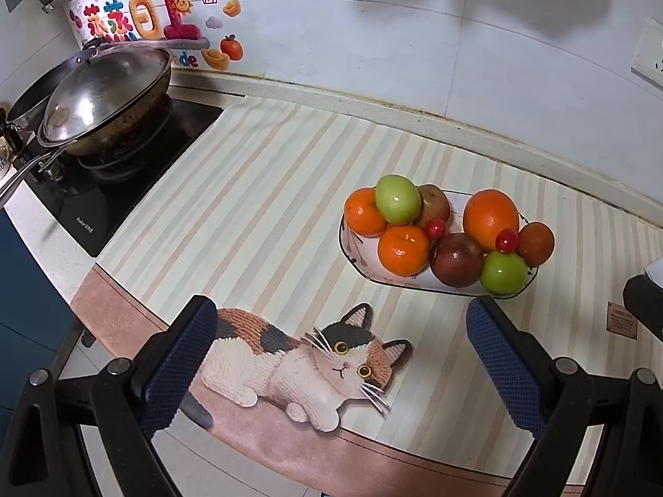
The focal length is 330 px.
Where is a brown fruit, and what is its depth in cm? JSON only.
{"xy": [457, 260], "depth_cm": 34.8}
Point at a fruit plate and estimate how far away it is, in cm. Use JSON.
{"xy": [359, 248], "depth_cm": 42.1}
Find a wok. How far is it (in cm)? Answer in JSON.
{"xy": [110, 93], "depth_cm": 43.3}
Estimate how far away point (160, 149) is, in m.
0.576
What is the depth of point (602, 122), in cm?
37.8
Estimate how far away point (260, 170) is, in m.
0.533
